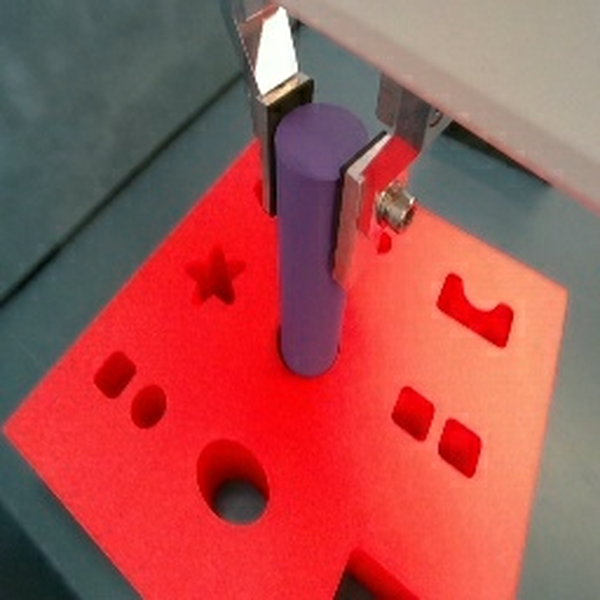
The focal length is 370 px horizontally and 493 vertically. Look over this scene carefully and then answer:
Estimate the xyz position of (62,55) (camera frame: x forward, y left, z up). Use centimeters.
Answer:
(30.6, 19.4, 15.7)

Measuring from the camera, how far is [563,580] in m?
0.197

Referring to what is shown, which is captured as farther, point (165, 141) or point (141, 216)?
point (165, 141)

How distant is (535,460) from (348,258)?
0.128 meters

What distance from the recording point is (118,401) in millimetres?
188

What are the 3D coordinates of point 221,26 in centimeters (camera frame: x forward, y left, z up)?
(40.7, 8.0, 23.1)

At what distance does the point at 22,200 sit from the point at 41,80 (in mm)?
76

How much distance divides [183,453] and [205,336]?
0.051 metres

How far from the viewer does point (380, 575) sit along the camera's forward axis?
0.163 m

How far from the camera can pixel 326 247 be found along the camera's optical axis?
0.456 feet

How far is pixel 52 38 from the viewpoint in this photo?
0.992ft

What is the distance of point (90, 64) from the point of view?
32.0 centimetres

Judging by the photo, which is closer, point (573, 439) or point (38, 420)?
point (38, 420)

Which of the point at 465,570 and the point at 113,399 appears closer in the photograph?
the point at 465,570

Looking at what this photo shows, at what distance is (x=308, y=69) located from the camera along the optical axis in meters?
0.439

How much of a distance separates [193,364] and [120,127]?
22.7 cm

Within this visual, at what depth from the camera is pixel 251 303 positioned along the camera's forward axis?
21.7 cm

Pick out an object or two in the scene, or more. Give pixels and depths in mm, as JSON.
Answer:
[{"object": "large circle", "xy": [230, 481], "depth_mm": 217}, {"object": "slim purple cylindrical peg", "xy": [312, 235], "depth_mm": 135}, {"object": "thick bright red-orange rectangular board", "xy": [141, 411], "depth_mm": 194}, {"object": "star", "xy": [216, 277], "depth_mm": 247}]
